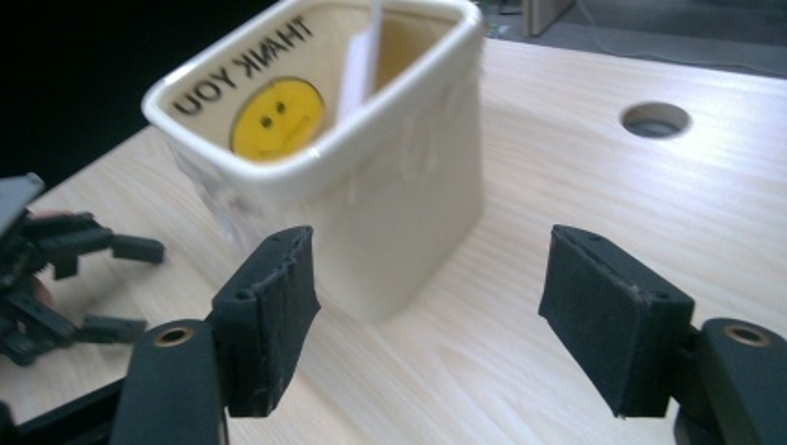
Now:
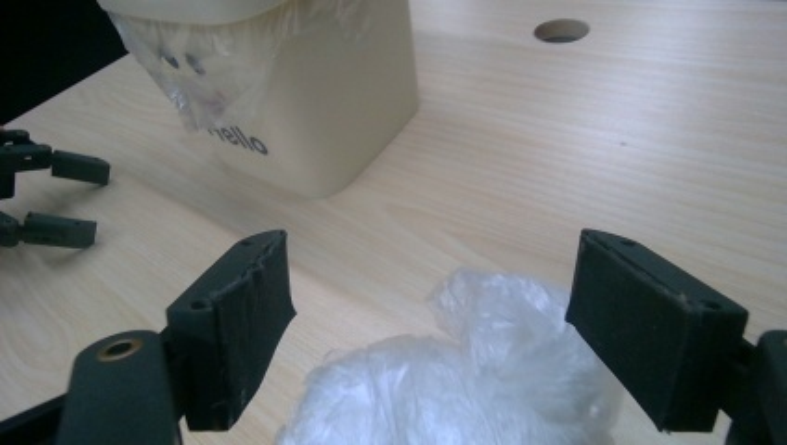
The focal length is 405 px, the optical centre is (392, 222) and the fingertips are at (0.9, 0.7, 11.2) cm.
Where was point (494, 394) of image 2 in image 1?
out of view
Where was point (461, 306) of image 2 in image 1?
out of view
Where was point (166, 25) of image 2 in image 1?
[214, 180]
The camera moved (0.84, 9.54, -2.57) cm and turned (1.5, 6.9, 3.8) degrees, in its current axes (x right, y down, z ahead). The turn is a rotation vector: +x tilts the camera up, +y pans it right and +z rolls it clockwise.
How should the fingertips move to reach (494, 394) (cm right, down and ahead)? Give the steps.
Same point in image 1: out of view, so can't triangulate
Depth ≈ 13.0 cm
Right of the camera = (x - centre x) * depth / focal length = (494 - 392) * 13.0 / 405 = 3.3 cm
Down from the camera = (y - centre y) * depth / focal length = (394 - 222) * 13.0 / 405 = 5.5 cm
From the fingertips = (right, down, depth) - fingertips = (3.3, 5.5, 13.0) - (0.9, 0.7, 11.2) = (2.4, 4.8, 1.8) cm
Between the fingers? no
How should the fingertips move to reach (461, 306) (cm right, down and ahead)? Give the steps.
Same point in image 1: out of view, so can't triangulate
Depth ≈ 15.5 cm
Right of the camera = (x - centre x) * depth / focal length = (461 - 392) * 15.5 / 405 = 2.6 cm
Down from the camera = (y - centre y) * depth / focal length = (306 - 222) * 15.5 / 405 = 3.2 cm
From the fingertips = (right, down, depth) - fingertips = (2.6, 3.2, 15.5) - (0.9, 0.7, 11.2) = (1.7, 2.5, 4.3) cm
Between the fingers? no
